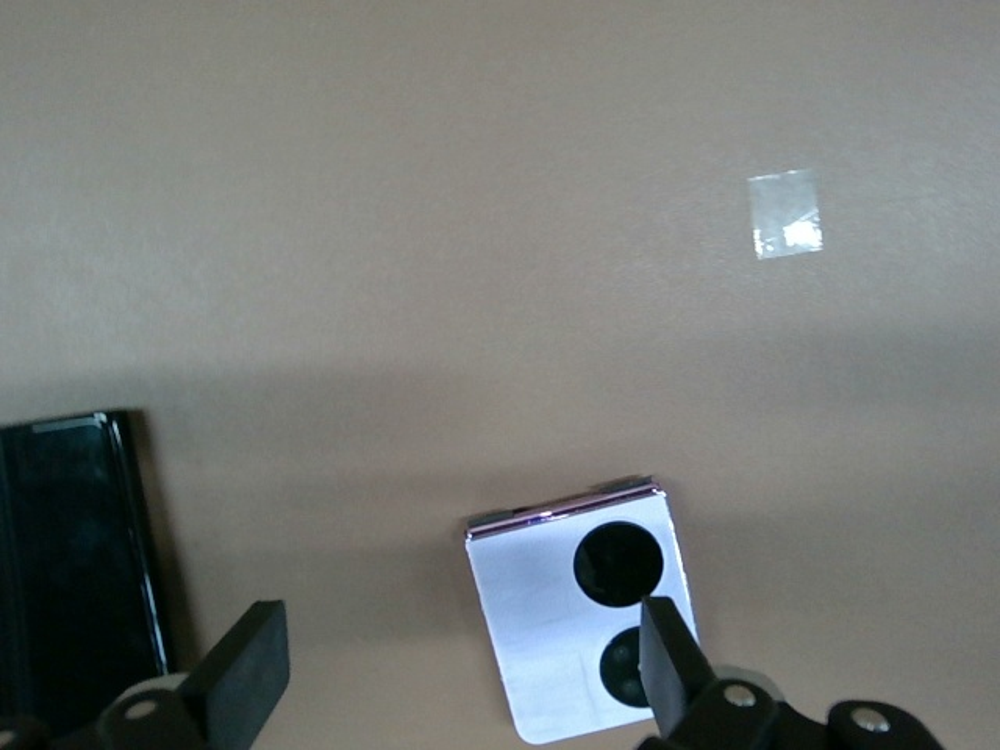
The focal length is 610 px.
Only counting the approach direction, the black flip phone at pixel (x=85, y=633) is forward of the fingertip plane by 2.1 in.
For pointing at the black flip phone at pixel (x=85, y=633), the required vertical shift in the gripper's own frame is down.
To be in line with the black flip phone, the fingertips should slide 5.7 in left.
